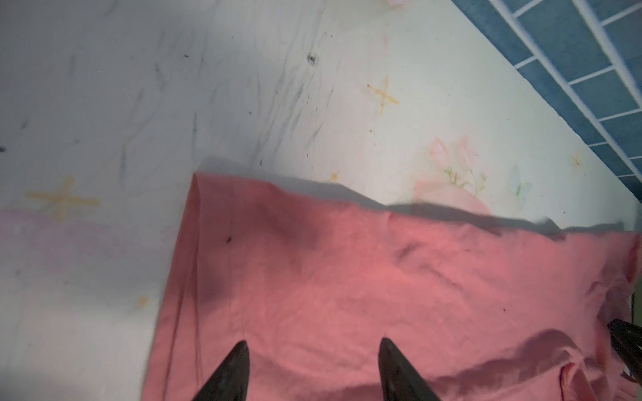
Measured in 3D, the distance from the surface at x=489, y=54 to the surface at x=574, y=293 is 0.302 m.
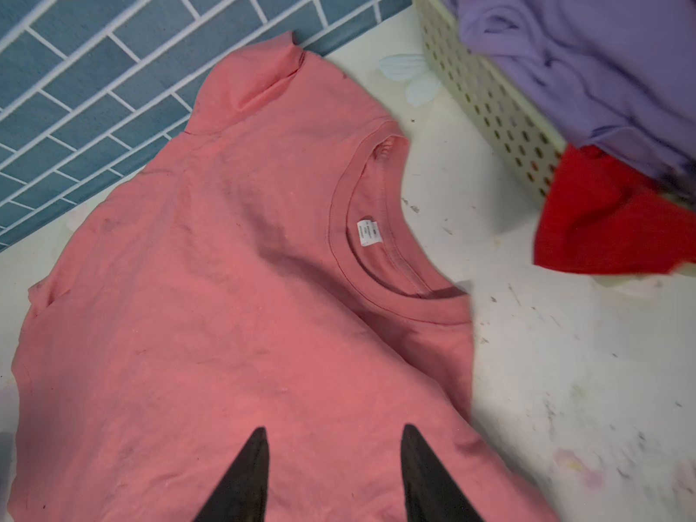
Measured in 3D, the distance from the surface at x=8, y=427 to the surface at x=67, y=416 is 0.141 m.
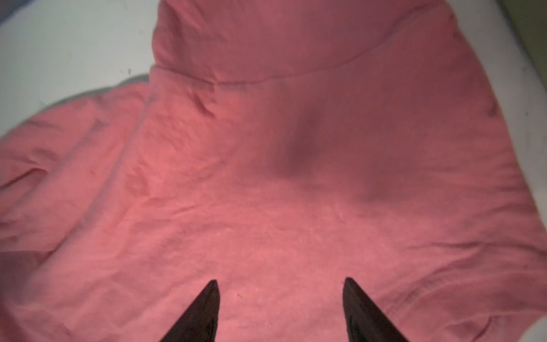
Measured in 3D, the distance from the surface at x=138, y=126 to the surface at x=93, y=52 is 0.102 m.
